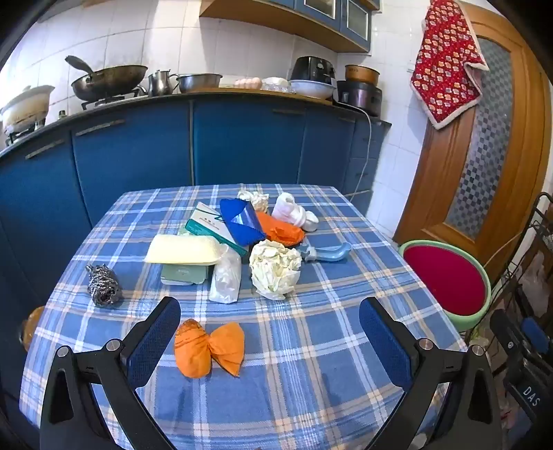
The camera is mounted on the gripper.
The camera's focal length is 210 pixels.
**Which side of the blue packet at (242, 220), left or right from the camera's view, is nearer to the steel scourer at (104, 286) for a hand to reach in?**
left

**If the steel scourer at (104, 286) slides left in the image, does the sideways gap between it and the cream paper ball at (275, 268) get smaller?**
no

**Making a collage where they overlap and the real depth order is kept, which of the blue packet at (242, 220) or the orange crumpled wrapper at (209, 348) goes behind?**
the blue packet

